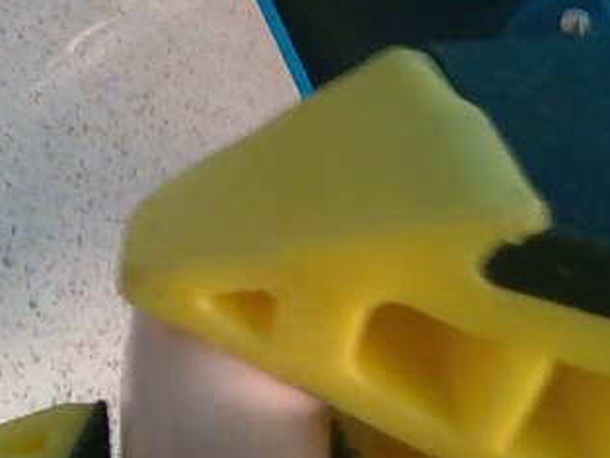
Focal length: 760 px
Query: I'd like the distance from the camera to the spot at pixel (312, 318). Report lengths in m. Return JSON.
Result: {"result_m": 0.065}
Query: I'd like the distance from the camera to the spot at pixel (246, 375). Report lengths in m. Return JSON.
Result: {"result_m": 0.072}
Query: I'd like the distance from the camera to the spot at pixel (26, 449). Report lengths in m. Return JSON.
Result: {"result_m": 0.077}
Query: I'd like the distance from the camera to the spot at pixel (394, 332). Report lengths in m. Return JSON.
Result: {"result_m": 0.068}
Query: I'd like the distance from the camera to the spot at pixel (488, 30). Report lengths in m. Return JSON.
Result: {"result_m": 0.648}
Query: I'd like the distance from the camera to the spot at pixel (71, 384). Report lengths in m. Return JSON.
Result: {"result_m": 0.261}
